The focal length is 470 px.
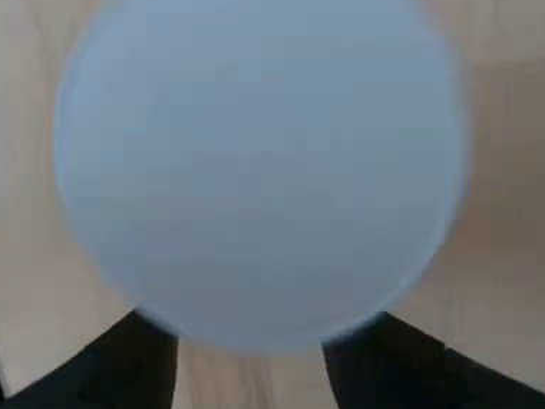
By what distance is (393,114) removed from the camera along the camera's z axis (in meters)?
0.05

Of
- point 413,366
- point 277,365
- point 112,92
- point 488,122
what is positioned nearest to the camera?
point 112,92

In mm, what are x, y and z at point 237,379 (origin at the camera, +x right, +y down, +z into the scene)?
(-11, 52, 137)

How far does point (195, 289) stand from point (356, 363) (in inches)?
1.97

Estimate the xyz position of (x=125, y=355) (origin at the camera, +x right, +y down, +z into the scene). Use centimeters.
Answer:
(-2.2, 2.2, 6.5)

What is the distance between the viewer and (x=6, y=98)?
12.0 centimetres

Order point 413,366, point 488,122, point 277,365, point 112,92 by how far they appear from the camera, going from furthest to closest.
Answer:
point 277,365, point 488,122, point 413,366, point 112,92

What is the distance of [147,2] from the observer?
51 millimetres

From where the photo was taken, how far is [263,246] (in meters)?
0.05

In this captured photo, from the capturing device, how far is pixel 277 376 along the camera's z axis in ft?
0.44

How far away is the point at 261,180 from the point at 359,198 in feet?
0.04

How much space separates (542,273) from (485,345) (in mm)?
23

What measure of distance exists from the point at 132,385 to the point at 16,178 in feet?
0.30

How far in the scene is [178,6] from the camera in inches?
2.02

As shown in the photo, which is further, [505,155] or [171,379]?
[505,155]

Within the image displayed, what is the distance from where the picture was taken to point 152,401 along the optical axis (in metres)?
0.07

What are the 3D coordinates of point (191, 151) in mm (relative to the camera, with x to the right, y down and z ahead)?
(-9, -6, 53)

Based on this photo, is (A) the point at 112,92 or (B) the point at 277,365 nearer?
(A) the point at 112,92

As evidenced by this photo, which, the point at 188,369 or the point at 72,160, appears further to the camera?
the point at 188,369

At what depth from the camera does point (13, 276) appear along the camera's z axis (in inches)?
5.36

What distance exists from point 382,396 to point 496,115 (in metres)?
0.07

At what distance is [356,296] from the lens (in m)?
0.06

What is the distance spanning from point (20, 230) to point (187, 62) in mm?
106
